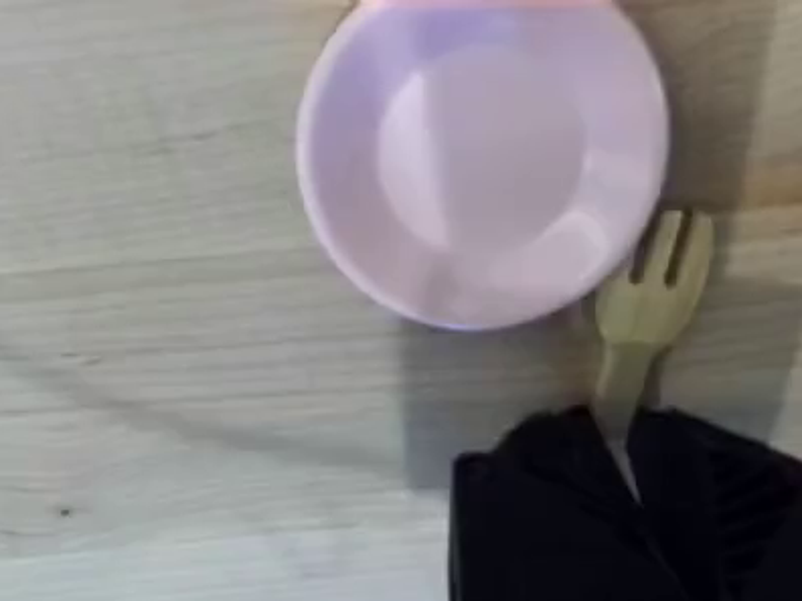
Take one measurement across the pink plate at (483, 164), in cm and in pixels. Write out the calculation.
Physical size ≈ 7.9 cm
Edge pixels: (296, 165), (665, 165)
Size in pixels = 665 − 296 = 369 px
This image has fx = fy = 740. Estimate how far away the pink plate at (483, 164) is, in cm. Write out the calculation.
Depth = focal length × physical size ÷ size in pixels = 740 × 7.9 ÷ 369 = 15.8 cm
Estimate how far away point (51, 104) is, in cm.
15.9
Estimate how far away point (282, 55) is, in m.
0.16
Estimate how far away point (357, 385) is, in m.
0.20
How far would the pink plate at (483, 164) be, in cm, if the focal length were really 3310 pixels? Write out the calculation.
Depth = focal length × physical size ÷ size in pixels = 3310 × 7.9 ÷ 369 = 70.9 cm
